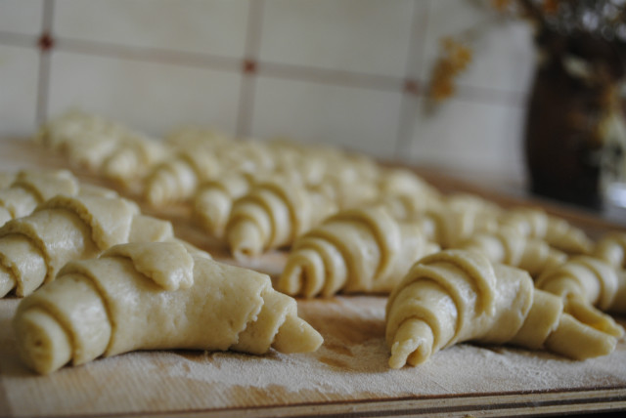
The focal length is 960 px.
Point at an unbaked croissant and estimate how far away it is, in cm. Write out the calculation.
Position in the image: (154, 310)
Edge pixels: (16, 313), (294, 307)
Size in pixels = sqrt((294 - 16)**2 + (313 - 307)**2) = 278 px
True size ~ 9.3 cm
Depth = focal length * true size / size in pixels = 960 * 9.3 / 278 = 32.1 cm
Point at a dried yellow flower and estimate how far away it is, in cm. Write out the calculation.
Position in the image: (449, 67)
Edge pixels: (435, 100), (460, 42)
Size in pixels = sqrt((460 - 435)**2 + (100 - 42)**2) = 63 px
True size ~ 4.2 cm
Depth = focal length * true size / size in pixels = 960 * 4.2 / 63 = 64.0 cm
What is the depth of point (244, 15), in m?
0.59
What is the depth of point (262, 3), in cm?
59.4
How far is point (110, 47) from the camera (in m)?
0.57
